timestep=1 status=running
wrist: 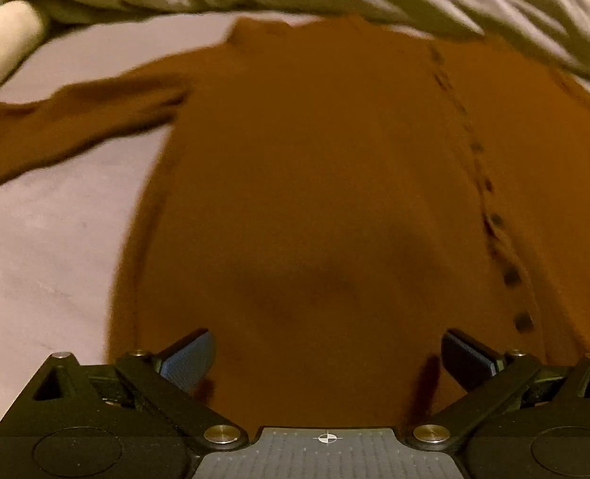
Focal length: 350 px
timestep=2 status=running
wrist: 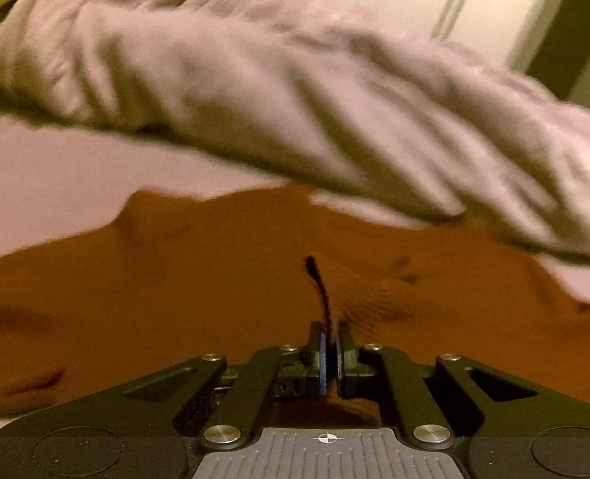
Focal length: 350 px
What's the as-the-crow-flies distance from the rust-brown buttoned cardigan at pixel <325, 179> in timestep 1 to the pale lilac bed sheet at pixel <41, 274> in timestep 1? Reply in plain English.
The estimated distance from the pale lilac bed sheet at pixel <41, 274> in timestep 1 to the rust-brown buttoned cardigan at pixel <325, 179> in timestep 1 is 21.2 centimeters.

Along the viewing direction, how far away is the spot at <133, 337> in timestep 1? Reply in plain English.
Measured from the camera, the spot at <133, 337> in timestep 1 is 16.7 centimeters away.

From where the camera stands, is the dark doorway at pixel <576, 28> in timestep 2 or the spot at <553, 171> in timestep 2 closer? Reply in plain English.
Between the dark doorway at pixel <576, 28> in timestep 2 and the spot at <553, 171> in timestep 2, the one closer to the camera is the spot at <553, 171> in timestep 2.

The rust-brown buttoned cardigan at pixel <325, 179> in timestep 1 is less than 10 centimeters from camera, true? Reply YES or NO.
NO.

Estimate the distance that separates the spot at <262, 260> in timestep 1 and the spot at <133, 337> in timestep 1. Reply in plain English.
The distance from the spot at <262, 260> in timestep 1 to the spot at <133, 337> in timestep 1 is 8.3 centimeters.

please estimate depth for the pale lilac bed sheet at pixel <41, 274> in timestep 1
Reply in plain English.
The camera sees the pale lilac bed sheet at pixel <41, 274> in timestep 1 at a depth of 20.3 centimeters.

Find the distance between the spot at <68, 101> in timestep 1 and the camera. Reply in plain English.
The distance from the camera to the spot at <68, 101> in timestep 1 is 30.0 centimeters.

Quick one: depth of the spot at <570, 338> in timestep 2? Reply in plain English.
Relative to the camera, the spot at <570, 338> in timestep 2 sits at a depth of 27.3 centimeters.

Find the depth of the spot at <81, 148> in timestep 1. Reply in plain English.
Seen from the camera, the spot at <81, 148> in timestep 1 lies at a depth of 27.3 centimeters.

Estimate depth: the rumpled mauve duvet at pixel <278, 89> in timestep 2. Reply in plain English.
The rumpled mauve duvet at pixel <278, 89> in timestep 2 sits 34.1 centimeters from the camera.

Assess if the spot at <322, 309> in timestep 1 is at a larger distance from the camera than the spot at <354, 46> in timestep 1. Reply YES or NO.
NO.

